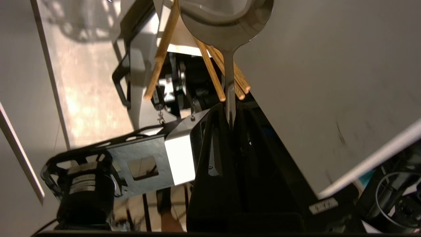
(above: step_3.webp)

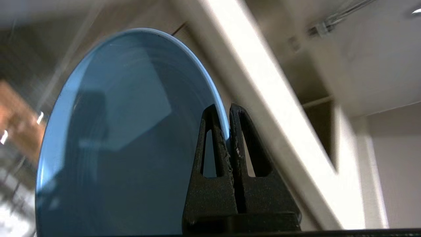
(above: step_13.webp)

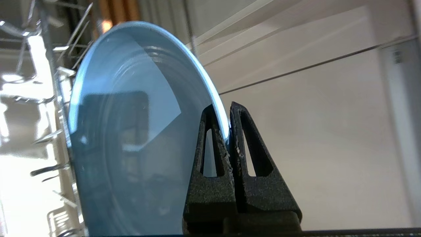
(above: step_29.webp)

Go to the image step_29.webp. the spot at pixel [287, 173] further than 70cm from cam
nope
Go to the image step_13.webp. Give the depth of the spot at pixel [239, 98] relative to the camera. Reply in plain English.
35.8cm.
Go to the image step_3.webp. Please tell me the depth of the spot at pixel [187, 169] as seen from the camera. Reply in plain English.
The camera is 48.6cm from the spot at pixel [187, 169].
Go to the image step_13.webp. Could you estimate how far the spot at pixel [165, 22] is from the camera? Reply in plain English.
Somewhere near 32.6cm.
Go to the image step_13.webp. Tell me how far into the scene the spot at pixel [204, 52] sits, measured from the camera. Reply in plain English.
It's about 33.1cm away.
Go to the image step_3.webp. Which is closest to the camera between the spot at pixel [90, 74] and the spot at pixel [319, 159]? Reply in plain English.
the spot at pixel [319, 159]
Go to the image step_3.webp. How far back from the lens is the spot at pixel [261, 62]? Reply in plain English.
The camera is 27.5cm from the spot at pixel [261, 62].
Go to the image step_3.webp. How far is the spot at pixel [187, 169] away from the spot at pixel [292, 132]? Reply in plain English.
Roughly 30.8cm in a straight line.
